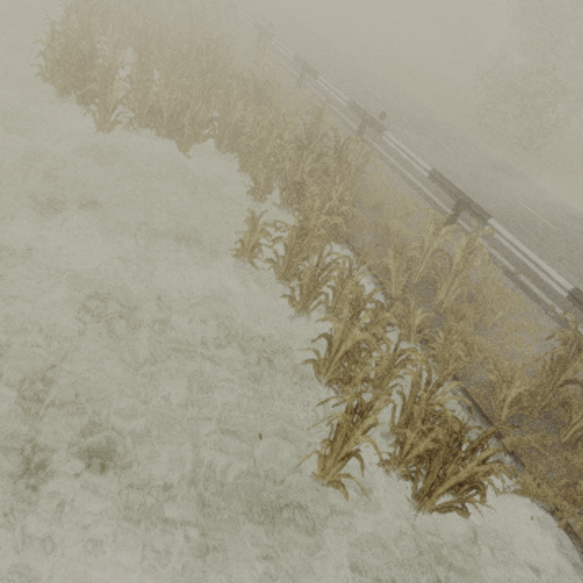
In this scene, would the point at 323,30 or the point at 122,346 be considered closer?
the point at 122,346

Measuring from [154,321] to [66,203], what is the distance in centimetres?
337

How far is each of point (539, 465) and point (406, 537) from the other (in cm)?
197

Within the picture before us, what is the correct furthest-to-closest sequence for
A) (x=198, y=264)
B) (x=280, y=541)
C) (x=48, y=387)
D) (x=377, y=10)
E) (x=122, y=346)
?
(x=377, y=10) > (x=198, y=264) > (x=122, y=346) > (x=48, y=387) > (x=280, y=541)

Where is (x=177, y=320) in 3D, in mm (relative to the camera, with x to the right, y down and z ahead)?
(-1753, 421, 8000)

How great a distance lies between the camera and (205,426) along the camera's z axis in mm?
6616

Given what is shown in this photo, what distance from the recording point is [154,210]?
33.7 ft

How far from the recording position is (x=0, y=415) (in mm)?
5797

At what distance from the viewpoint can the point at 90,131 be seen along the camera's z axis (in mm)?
12084

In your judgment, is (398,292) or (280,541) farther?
(398,292)

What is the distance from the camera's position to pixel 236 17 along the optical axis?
27.6 metres

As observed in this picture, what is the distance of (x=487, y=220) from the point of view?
39.5 feet

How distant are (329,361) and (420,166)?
8.56 meters

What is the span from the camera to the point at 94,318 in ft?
24.4

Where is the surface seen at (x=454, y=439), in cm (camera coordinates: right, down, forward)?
(194, 176, 643)

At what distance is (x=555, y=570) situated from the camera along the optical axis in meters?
6.50

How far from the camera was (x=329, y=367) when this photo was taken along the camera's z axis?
292 inches

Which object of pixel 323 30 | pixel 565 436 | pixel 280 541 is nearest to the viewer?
pixel 280 541

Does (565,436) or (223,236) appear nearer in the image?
(565,436)

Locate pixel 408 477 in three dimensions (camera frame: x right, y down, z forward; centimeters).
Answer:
(140, 223, 648)

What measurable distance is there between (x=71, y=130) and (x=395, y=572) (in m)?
11.0

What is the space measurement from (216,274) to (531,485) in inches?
225
